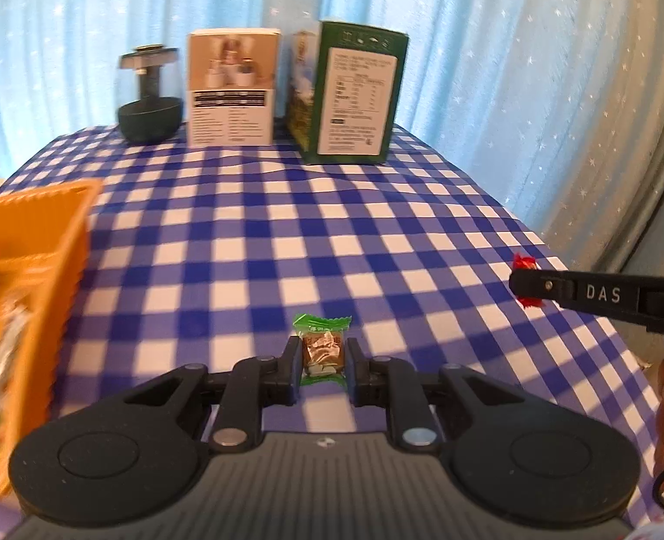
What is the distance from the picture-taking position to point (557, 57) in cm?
53.9

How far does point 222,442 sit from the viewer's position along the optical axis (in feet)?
0.188

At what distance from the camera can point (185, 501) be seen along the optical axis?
0.130ft

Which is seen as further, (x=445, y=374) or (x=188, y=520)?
(x=445, y=374)

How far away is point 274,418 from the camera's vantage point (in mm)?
181

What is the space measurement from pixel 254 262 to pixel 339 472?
240 millimetres

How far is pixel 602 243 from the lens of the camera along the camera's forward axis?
0.841m

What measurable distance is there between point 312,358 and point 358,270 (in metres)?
0.160

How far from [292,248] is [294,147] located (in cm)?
25.7

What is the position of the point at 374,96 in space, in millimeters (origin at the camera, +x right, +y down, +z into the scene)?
(58, -235, 392)

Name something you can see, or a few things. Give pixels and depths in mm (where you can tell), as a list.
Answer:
- green carton (356, 93): 382 mm
- orange basket (39, 269)
- dark glass jar (149, 99)
- blue checked tablecloth (290, 251): 295 mm
- green-wrapped candy (322, 353): 140 mm

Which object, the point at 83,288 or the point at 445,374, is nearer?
the point at 445,374

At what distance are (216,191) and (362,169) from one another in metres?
0.209

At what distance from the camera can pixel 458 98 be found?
0.683m

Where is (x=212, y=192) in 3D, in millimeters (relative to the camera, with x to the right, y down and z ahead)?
(-138, -89, 348)

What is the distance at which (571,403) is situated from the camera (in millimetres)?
202

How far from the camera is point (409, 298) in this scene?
0.273 m

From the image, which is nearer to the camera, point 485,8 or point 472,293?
point 472,293
